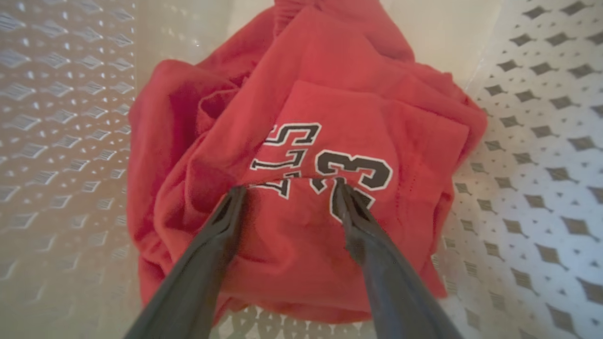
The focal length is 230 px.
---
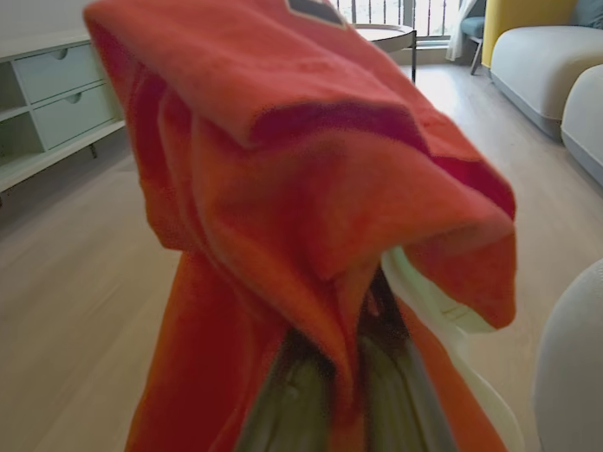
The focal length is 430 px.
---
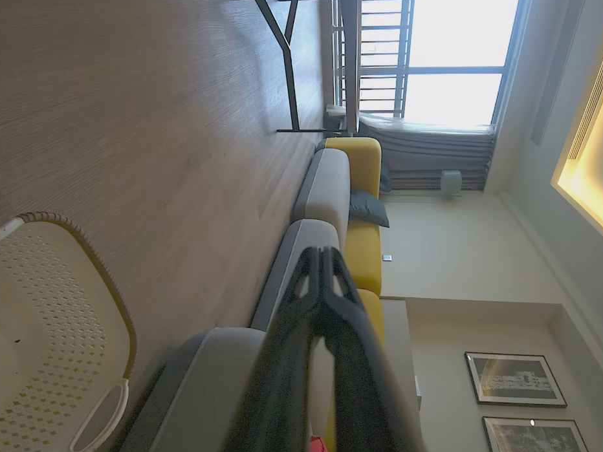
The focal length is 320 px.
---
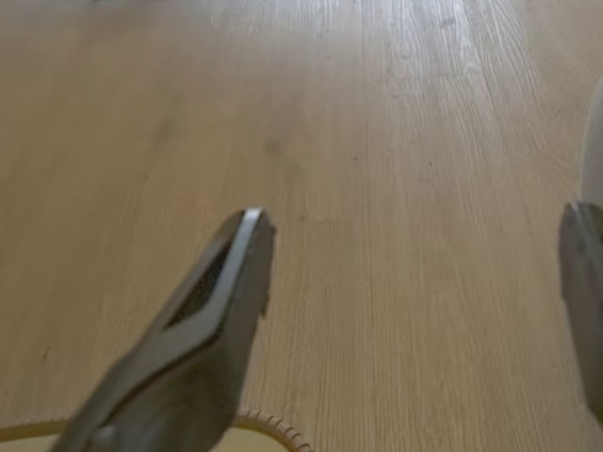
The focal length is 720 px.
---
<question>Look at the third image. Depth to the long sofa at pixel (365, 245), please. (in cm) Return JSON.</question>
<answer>{"estimate_cm": 254.8}</answer>
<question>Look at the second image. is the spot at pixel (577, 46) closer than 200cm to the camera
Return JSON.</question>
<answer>{"estimate": true}</answer>
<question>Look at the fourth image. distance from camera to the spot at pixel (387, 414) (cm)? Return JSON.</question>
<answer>{"estimate_cm": 65.0}</answer>
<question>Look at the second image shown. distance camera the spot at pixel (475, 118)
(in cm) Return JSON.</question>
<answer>{"estimate_cm": 189.4}</answer>
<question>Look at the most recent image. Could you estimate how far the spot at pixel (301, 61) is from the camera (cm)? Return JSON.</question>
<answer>{"estimate_cm": 112.1}</answer>
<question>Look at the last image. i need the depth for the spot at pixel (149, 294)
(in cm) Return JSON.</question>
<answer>{"estimate_cm": 81.5}</answer>
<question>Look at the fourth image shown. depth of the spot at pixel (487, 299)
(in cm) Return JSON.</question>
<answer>{"estimate_cm": 71.5}</answer>
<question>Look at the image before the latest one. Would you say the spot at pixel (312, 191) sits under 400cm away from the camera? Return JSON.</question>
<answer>{"estimate": true}</answer>
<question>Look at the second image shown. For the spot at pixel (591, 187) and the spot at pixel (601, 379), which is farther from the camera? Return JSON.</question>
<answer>{"estimate": "spot at pixel (591, 187)"}</answer>
